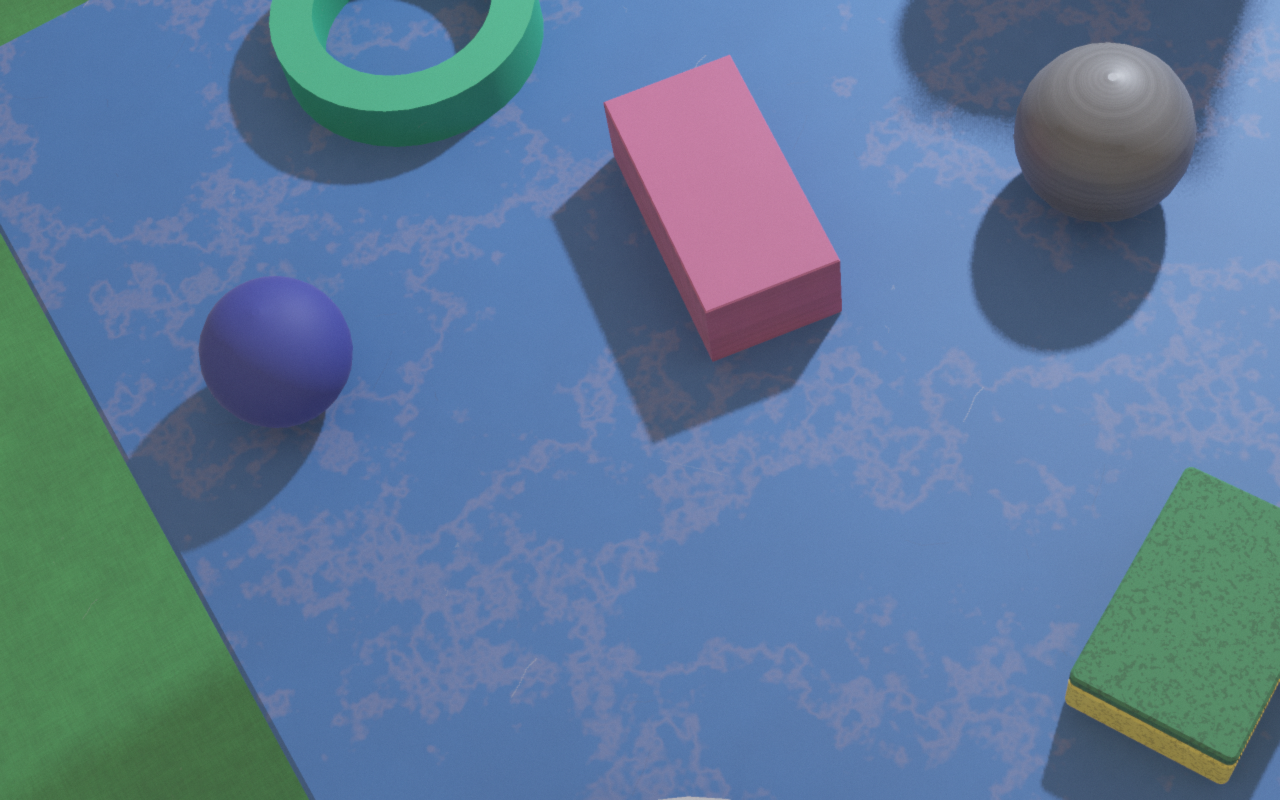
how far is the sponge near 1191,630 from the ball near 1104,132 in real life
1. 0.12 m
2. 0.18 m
2.
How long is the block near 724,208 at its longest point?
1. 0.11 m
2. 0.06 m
1.
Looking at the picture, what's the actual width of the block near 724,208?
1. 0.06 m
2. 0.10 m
1.
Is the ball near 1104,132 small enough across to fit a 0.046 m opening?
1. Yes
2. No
2.
